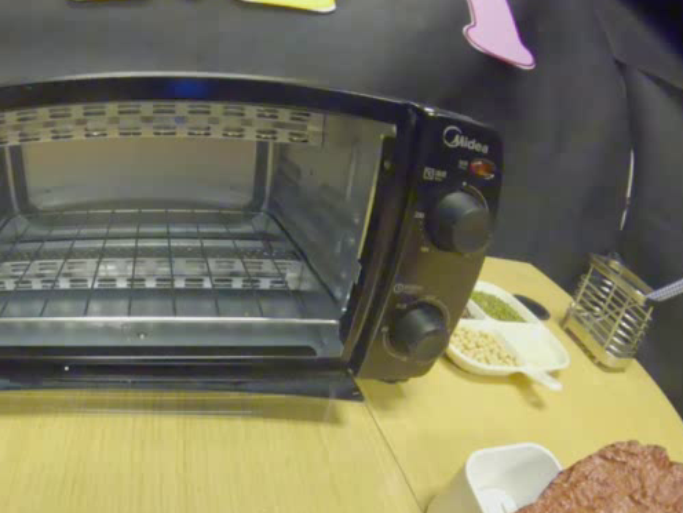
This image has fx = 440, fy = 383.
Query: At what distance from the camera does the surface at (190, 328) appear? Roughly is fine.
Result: 0.24 meters.
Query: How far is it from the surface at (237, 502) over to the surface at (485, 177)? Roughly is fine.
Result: 0.22 meters.
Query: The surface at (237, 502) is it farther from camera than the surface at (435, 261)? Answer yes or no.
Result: No.
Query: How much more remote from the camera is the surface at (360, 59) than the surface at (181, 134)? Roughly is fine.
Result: 0.33 meters.
